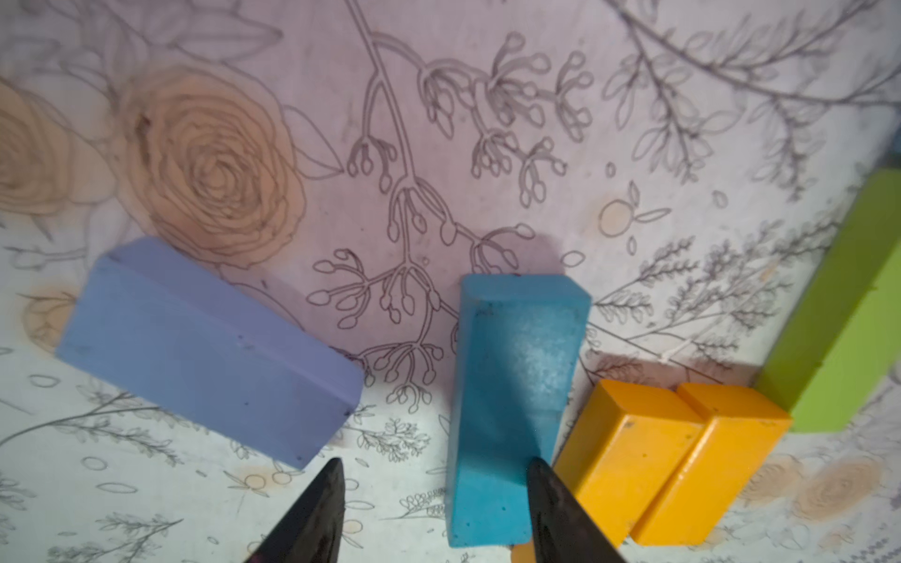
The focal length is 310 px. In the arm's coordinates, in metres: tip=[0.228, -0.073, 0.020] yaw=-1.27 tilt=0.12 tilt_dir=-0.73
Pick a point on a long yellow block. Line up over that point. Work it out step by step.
Long yellow block: at (636, 430)
Where the gripper would land: (436, 443)
Offset right in the picture ≈ 0.056 m
Offset up in the picture ≈ 0.015 m
Picture right, in the arm's axes = (cos(yaw), sin(yaw)) = (cos(-1.27), sin(-1.27)) = (0.296, -0.955)
Picture up, in the arm's axes = (-sin(yaw), cos(yaw)) = (0.955, 0.296)
Move = offset right * picture right + offset up * picture up = 0.056 * (0.296, -0.955) + 0.015 * (0.955, 0.296) = (0.031, -0.049) m
Goal = tip + move = (0.228, -0.073) + (0.031, -0.049) = (0.259, -0.122) m
Distance to move = sqrt(0.031^2 + (-0.049)^2) = 0.058 m
Lined up to begin with (within 0.02 m)? 0.058 >= 0.02, so no
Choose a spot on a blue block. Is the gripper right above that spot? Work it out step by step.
Blue block: at (167, 333)
Where the gripper would land: (436, 443)
Offset right in the picture ≈ -0.059 m
Offset up in the picture ≈ 0.051 m
Picture right, in the arm's axes = (cos(yaw), sin(yaw)) = (cos(-1.27), sin(-1.27)) = (0.296, -0.955)
Picture up, in the arm's axes = (-sin(yaw), cos(yaw)) = (0.955, 0.296)
Move = offset right * picture right + offset up * picture up = -0.059 * (0.296, -0.955) + 0.051 * (0.955, 0.296) = (0.031, 0.071) m
Goal = tip + move = (0.228, -0.073) + (0.031, 0.071) = (0.259, -0.002) m
Distance to move = sqrt(0.031^2 + 0.071^2) = 0.077 m
Lined up (within 0.02 m)? 0.077 >= 0.02, so no
